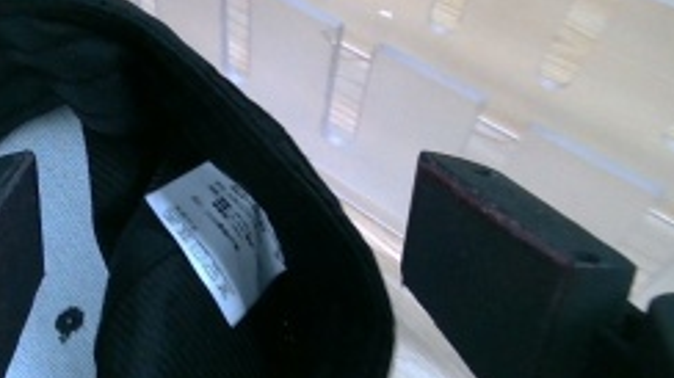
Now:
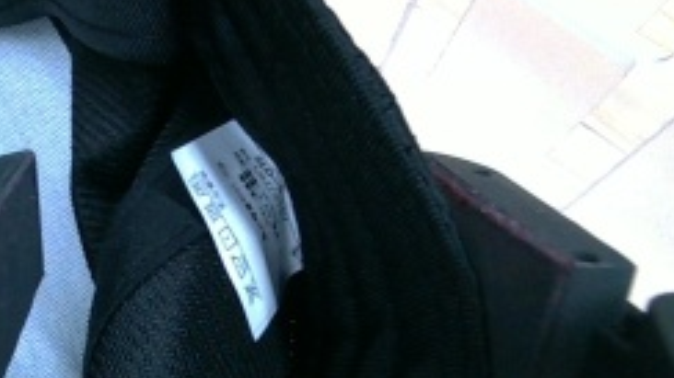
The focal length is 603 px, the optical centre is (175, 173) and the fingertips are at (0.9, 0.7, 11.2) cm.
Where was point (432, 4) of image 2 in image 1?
[345, 70]
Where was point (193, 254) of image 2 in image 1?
[169, 264]
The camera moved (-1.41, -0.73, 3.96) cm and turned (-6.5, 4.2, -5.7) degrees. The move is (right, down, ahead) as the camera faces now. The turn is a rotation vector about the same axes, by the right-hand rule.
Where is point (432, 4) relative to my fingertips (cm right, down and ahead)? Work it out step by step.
In image 1: (345, 70)
Lens distortion: small
With the camera's turn undone = (345, 70) rotated by (6.5, -4.2, 5.7) degrees = (315, 16)
Shift in x = 315 − 432 = -117 px
Pixels from centre = 315 − 175 = 140 px
Depth = (focal length × move right − pixels from centre × move ahead) / shift = (603 × (-1.41) − 140 × 3.96) / (-117) = (-850.23 − 554.4) / (-117) = -1404.63 / (-117) = 12.0 cm
Right of the camera = (x − centre x) × depth / focal length = (432 − 175) × 12.0 / 603 = 5.1 cm
Down from the camera = (y − centre y) × depth / focal length = (4 − 173) × 12.0 / 603 = -3.4 cm
From the fingertips = (right, down, depth) − fingertips = (5.1, -3.4, 12.0) − (0.9, 0.7, 11.2) = (4.2, -4.1, 0.8) cm
If I closed now, would that point be between the fingertips? no
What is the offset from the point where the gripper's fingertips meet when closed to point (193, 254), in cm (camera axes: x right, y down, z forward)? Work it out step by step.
In image 1: (169, 264)
Lens distortion: small
With the camera's turn undone = (169, 264) rotated by (6.5, -4.2, 5.7) degrees = (119, 192)
Shift in x = 119 − 193 = -74 px
Pixels from centre = 119 − 175 = -56 px
Depth = (focal length × move right − pixels from centre × move ahead) / shift = (603 × (-1.41) − (-56) × 3.96) / (-74) = (-850.23 − (-221.76)) / (-74) = -628.47 / (-74) = 8.5 cm
Right of the camera = (x − centre x) × depth / focal length = (193 − 175) × 8.5 / 603 = 0.3 cm
Down from the camera = (y − centre y) × depth / focal length = (254 − 173) × 8.5 / 603 = 1.1 cm
From the fingertips = (right, down, depth) − fingertips = (0.3, 1.1, 8.5) − (0.9, 0.7, 11.2) = (-0.6, 0.4, -2.7) cm
If I closed now, would that point be between the fingertips? maybe
